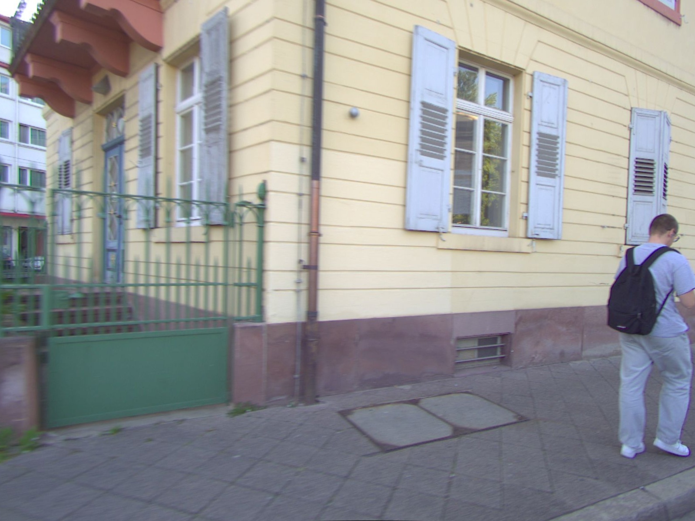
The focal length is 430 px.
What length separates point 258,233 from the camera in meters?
3.90

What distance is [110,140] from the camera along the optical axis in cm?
735

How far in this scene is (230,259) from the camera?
4135mm

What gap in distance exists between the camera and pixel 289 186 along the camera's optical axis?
3966mm

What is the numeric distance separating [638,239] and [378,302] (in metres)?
2.35

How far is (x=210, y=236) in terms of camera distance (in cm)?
456

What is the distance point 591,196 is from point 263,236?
4837mm

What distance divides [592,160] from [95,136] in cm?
820

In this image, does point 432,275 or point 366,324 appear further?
point 432,275

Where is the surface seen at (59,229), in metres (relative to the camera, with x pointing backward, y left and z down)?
(-9.10, 5.87, -0.61)

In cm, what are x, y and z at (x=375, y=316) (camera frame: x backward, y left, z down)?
(-438, -29, 55)

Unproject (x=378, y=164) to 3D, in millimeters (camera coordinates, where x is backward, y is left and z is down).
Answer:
(-4376, -326, -944)

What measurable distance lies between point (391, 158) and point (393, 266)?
1078 mm

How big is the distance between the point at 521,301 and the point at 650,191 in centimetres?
312

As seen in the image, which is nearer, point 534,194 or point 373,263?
point 373,263

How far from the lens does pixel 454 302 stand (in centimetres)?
491

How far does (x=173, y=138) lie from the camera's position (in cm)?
568

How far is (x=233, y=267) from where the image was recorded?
168 inches

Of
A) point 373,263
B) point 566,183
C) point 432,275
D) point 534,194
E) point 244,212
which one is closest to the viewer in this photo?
point 244,212

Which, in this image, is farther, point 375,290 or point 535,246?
point 535,246

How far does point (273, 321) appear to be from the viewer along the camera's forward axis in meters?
3.87

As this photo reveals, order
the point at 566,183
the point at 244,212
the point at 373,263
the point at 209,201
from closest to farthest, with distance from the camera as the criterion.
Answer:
the point at 209,201 < the point at 244,212 < the point at 373,263 < the point at 566,183

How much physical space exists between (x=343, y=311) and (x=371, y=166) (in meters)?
1.43
